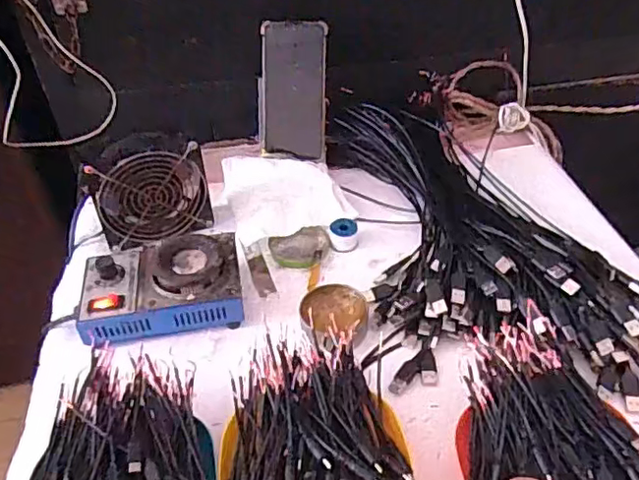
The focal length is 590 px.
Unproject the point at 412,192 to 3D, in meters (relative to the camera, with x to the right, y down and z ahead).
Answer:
(0.106, -0.055, 0.680)

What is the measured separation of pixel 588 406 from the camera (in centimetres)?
41.6

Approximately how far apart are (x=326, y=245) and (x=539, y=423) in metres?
0.301

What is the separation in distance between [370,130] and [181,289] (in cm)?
30.9

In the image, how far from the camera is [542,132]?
80.4 cm

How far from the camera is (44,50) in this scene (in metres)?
0.701

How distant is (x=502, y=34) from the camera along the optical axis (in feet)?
2.563

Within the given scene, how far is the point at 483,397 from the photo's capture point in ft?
1.499

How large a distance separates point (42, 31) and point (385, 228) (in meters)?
0.456

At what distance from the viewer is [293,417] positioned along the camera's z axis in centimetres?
43.0

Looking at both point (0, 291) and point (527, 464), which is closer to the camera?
point (527, 464)

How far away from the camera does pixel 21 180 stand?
2.876 ft

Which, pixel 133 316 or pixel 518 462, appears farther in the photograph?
pixel 133 316

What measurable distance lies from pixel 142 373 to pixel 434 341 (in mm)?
254

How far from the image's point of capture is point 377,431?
433 millimetres

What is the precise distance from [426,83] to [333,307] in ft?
1.268

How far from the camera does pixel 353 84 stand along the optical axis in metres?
0.792

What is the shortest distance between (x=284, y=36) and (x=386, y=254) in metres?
0.292

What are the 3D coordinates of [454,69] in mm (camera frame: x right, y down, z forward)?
(182, -230, 800)

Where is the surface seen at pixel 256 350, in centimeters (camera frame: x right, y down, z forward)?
(-5.2, 9.1, 48.9)

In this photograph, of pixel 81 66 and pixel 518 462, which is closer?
pixel 518 462

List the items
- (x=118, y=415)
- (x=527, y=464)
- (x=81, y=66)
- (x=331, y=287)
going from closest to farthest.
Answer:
1. (x=527, y=464)
2. (x=118, y=415)
3. (x=331, y=287)
4. (x=81, y=66)

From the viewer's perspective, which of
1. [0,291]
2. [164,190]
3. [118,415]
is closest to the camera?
[118,415]
